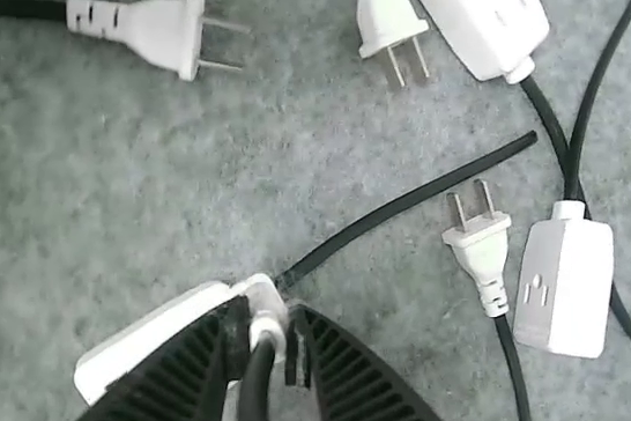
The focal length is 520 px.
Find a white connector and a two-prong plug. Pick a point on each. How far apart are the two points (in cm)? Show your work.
White connector: at (476, 239), depth ≈ 19.2 cm
Two-prong plug: at (390, 26), depth ≈ 17.7 cm
Difference in the image plane ≈ 8.0 cm
Depth difference = 19.2 − 17.7 = 1.5 cm
Straight-line distance = √(difference in the image plane² + depth difference²) = √(8.0² + 1.5²) = 8.1 cm
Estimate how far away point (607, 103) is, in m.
0.23
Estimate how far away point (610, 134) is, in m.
0.23
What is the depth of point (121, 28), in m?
0.15
